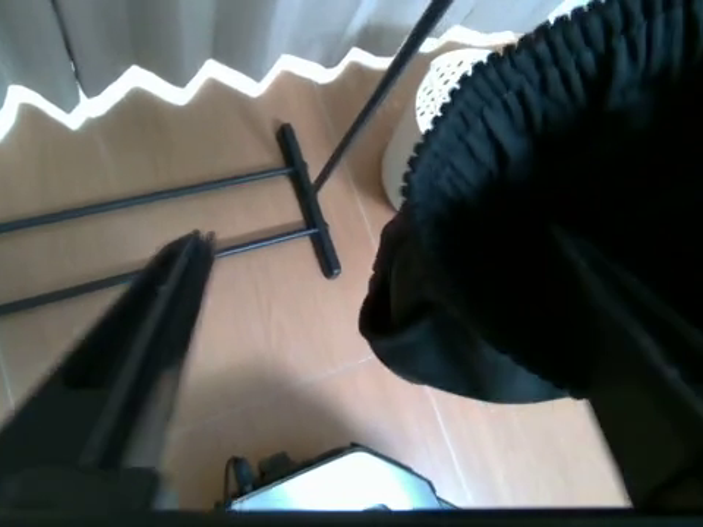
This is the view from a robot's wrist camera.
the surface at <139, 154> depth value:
105 cm.
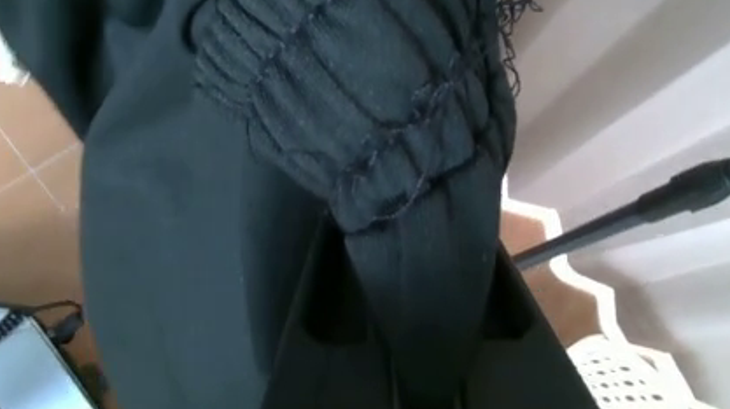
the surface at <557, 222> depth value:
127 cm.
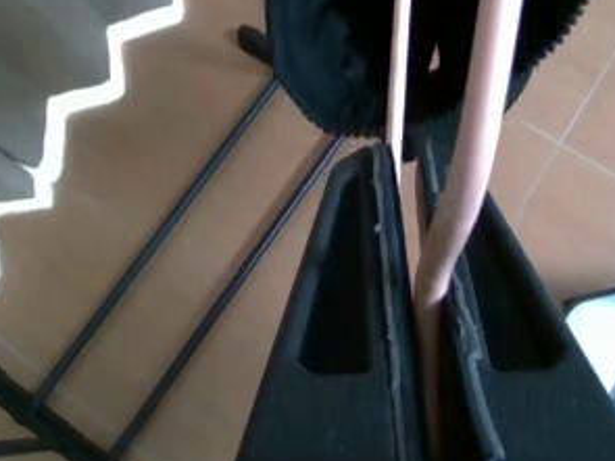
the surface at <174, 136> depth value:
123 cm.
